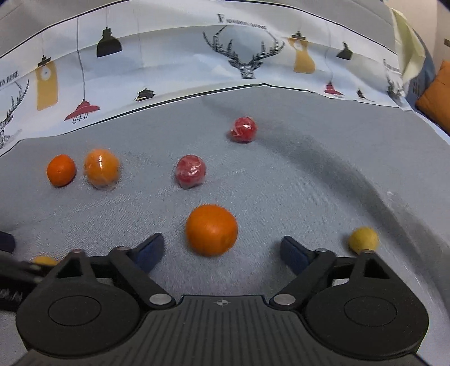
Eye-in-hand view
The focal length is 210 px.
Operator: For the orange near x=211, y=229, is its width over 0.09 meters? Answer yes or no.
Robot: no
